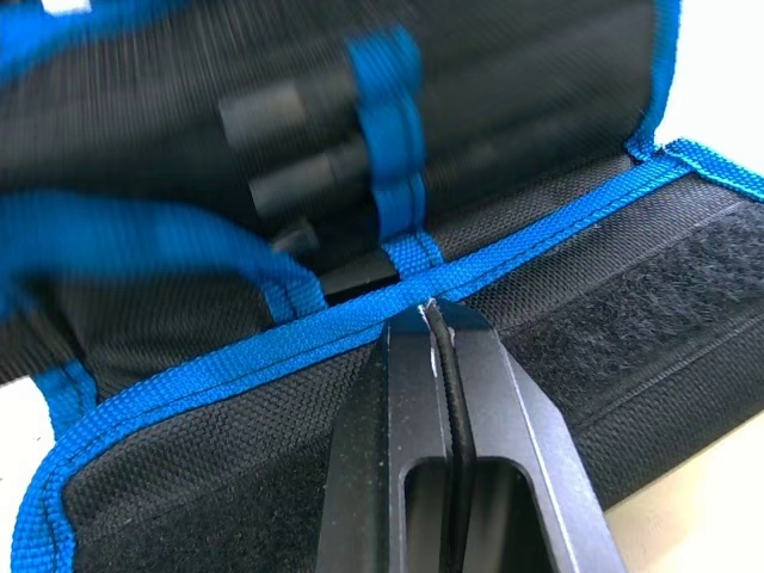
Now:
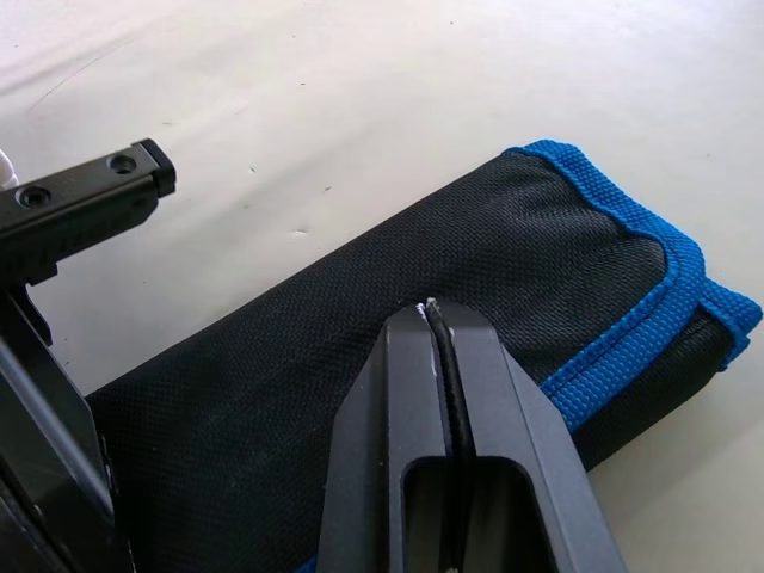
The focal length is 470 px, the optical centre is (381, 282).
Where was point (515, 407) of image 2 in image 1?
on the gripper
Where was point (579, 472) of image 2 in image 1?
on the gripper
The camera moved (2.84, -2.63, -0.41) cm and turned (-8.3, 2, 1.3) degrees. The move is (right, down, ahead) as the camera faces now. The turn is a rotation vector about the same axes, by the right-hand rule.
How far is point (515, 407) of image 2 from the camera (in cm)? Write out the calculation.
In image 1: it moves with the camera, so can't triangulate
Depth: about 6.4 cm
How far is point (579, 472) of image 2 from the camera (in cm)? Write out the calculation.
In image 1: it moves with the camera, so can't triangulate
Depth: about 5.8 cm
